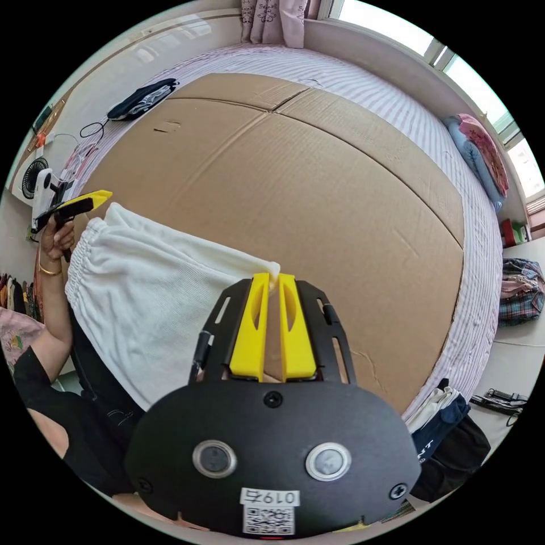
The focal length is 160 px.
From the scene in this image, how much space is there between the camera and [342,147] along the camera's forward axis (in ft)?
1.46

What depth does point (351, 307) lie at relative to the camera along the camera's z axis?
416 millimetres

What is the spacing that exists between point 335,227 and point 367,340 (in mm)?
356

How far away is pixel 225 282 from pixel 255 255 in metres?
0.11

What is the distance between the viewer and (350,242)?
423mm

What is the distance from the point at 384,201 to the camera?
43.5 centimetres

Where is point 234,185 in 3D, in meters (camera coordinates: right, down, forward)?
(-0.117, -0.300, 0.429)

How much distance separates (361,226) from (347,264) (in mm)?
139

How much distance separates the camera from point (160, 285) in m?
0.36

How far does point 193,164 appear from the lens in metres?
0.43

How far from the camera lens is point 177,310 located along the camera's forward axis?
1.170 ft

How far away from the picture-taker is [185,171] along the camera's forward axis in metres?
0.43

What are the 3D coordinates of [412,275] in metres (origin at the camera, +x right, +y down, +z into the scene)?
(0.485, -0.021, 0.414)

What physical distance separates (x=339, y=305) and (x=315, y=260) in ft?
0.47

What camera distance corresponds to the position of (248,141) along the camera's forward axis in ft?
1.45

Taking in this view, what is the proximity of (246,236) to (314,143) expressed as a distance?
1.501 ft

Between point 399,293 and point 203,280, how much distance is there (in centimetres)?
58.6

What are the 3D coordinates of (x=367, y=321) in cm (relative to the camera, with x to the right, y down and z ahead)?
(28.4, 11.9, 41.1)
